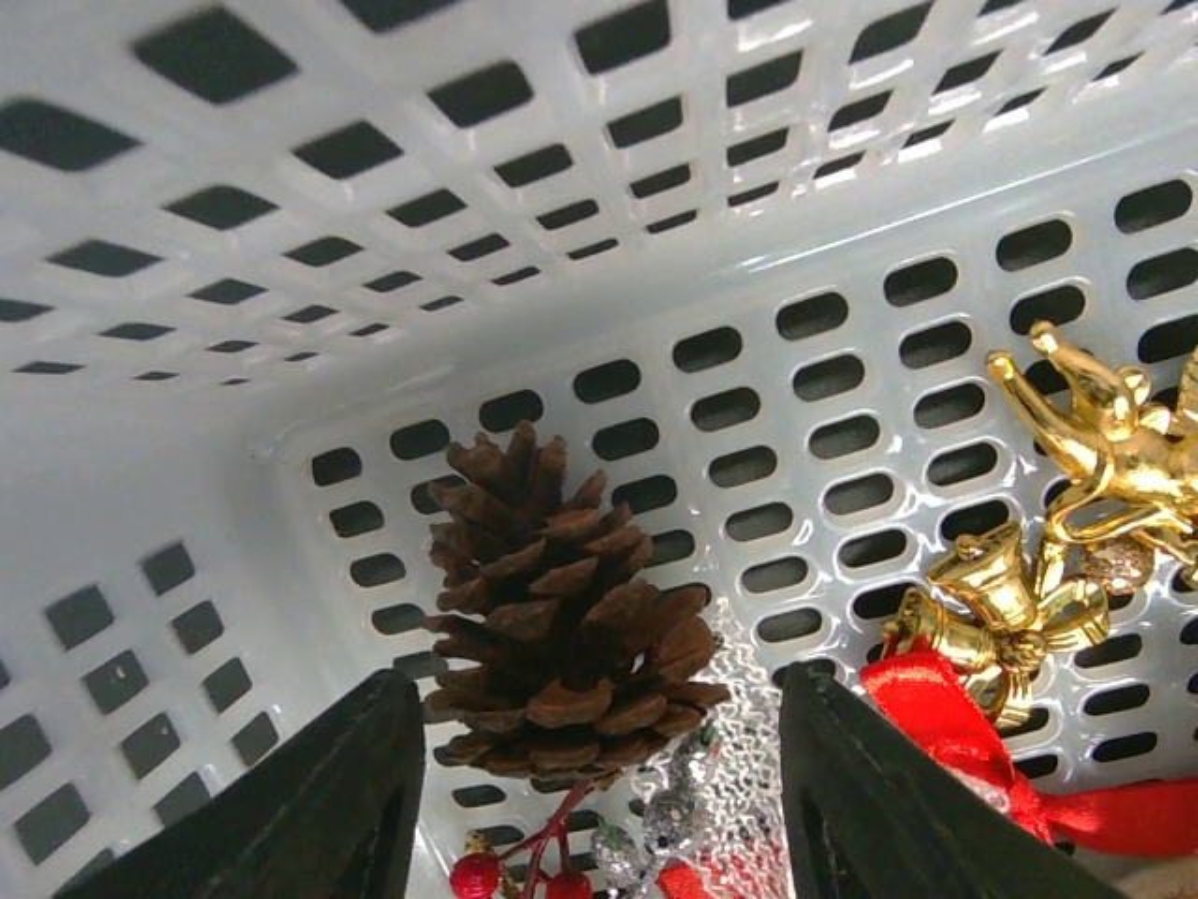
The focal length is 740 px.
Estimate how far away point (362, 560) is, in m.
0.12
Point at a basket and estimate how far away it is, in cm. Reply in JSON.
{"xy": [725, 242], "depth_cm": 9.8}
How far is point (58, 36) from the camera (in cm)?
3.2
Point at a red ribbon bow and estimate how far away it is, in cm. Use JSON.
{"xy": [1137, 819], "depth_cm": 12.0}
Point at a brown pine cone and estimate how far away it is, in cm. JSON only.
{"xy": [581, 688], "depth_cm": 8.7}
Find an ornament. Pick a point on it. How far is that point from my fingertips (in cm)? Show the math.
Where the fingertips would meet: pixel (605, 709), depth ≈ 9.6 cm
Ornament: pixel (1030, 613), depth ≈ 11.1 cm
Ahead = object depth − fingertip depth = 11.1 − 9.6 = 1.5 cm
Right of the fingertips ≈ 6.5 cm
Down from the fingertips ≈ -0.9 cm
Distance = √(ahead² + right² + down²) = √(1.5² + 6.5² + (-0.9)²) = 6.7 cm
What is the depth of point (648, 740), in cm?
8.8
